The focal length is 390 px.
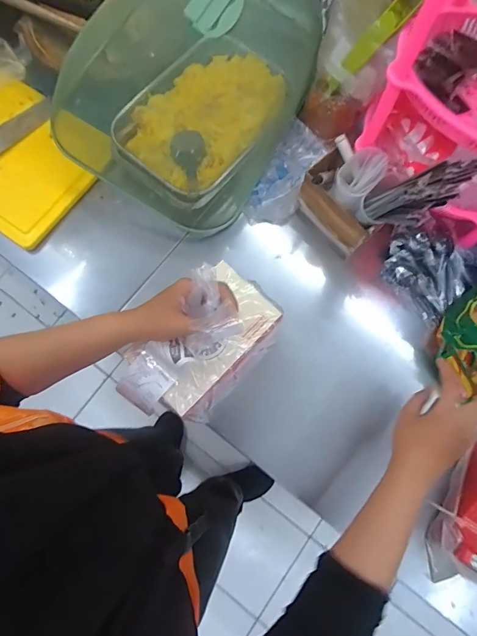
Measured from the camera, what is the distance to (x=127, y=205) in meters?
0.68

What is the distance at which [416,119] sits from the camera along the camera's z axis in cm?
59.7

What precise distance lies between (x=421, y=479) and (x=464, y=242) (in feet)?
1.31

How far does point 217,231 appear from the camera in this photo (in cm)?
67.0

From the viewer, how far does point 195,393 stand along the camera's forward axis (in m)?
0.47

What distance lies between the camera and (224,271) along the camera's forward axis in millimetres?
507

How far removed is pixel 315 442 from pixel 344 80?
0.56 m

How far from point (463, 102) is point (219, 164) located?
349mm

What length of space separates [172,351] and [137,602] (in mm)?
228

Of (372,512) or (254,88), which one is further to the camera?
(254,88)

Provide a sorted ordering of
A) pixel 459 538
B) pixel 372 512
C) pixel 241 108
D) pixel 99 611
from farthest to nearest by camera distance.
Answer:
pixel 241 108 → pixel 459 538 → pixel 372 512 → pixel 99 611

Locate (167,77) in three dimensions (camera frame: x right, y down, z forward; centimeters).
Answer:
(-12.2, -41.2, 66.6)

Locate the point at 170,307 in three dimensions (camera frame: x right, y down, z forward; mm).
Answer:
(-74, -11, 422)

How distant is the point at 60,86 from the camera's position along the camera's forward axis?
612 millimetres

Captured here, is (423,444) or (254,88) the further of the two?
(254,88)

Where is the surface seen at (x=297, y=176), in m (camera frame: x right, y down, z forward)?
(0.097, -0.231, 0.638)

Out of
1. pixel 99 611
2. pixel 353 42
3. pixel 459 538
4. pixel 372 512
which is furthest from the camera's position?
pixel 353 42

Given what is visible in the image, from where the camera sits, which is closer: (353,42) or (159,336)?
(159,336)

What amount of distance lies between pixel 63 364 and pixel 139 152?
37.6 cm

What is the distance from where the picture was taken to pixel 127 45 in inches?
26.27

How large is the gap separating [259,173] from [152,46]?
11.50 inches

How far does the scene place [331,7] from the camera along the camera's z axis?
0.58 m

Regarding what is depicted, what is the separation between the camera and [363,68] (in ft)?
1.88
